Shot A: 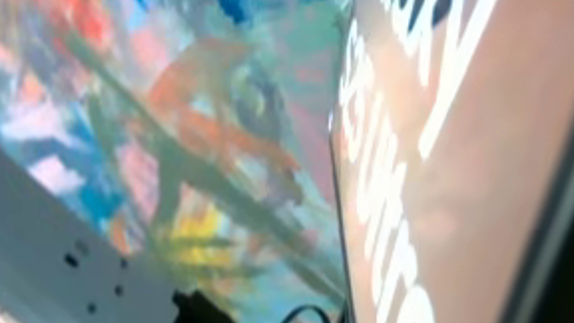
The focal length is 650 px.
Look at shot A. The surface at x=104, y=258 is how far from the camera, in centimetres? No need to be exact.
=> 37
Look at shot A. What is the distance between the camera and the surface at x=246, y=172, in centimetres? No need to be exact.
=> 112
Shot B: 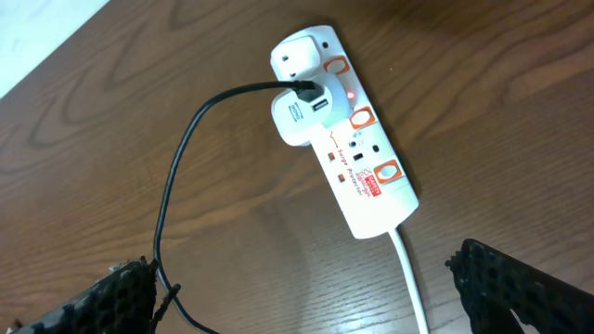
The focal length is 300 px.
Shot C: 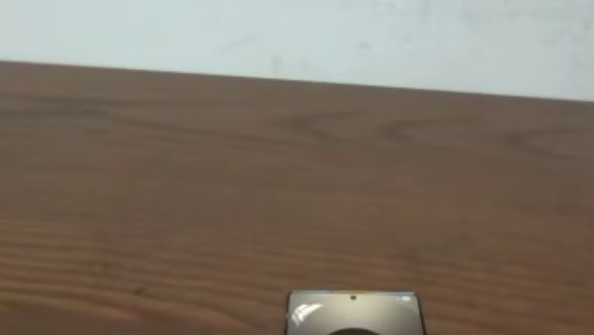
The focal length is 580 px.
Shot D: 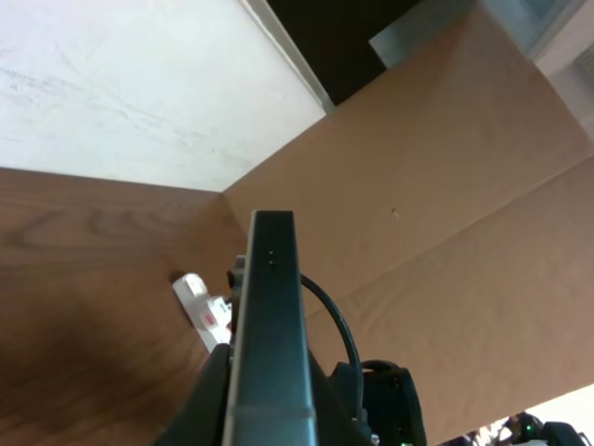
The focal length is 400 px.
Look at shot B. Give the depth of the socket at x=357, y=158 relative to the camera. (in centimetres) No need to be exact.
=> 28
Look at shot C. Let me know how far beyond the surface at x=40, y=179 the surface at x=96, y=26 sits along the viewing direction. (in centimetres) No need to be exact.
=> 18
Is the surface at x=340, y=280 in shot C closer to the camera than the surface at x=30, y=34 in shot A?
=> yes
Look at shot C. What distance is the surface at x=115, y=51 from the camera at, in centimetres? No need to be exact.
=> 63
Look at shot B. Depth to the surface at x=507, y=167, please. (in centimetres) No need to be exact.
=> 26
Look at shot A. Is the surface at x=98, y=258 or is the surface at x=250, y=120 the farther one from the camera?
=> surface at x=250, y=120
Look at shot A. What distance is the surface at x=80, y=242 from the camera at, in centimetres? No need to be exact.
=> 37
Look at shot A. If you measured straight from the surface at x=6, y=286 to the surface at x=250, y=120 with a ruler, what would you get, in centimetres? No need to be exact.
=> 72
